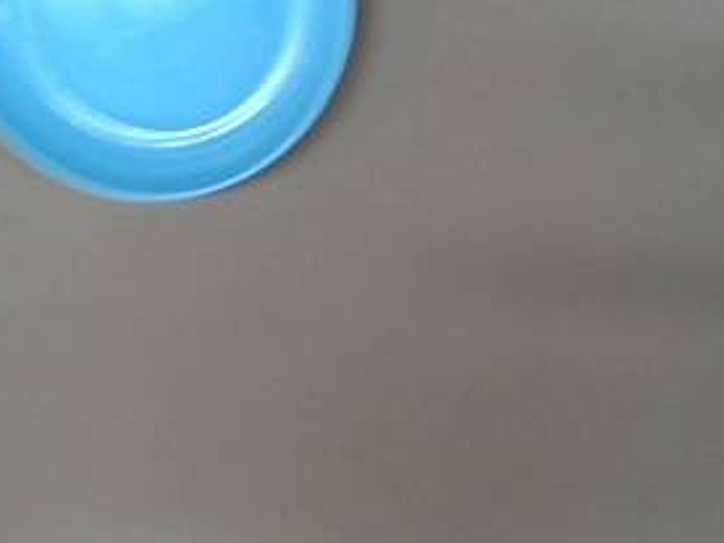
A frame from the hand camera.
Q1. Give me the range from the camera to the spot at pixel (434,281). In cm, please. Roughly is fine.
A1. 54 cm

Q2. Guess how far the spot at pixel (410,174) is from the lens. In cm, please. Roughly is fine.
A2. 52 cm

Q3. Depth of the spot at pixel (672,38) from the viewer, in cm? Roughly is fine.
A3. 50 cm

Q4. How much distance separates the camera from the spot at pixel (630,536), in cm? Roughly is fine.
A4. 58 cm

